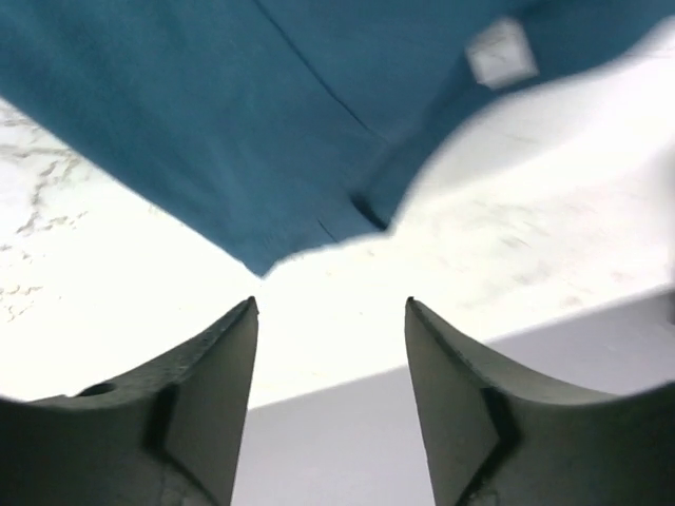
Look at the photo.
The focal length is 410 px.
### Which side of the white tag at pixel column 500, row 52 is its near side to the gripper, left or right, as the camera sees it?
left

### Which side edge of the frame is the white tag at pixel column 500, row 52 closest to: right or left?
right

